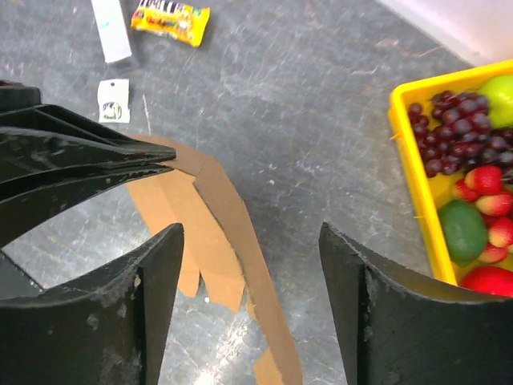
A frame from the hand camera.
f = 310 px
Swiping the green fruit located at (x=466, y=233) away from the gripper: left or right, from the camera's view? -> right
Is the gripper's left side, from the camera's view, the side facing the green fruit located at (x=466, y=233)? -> no
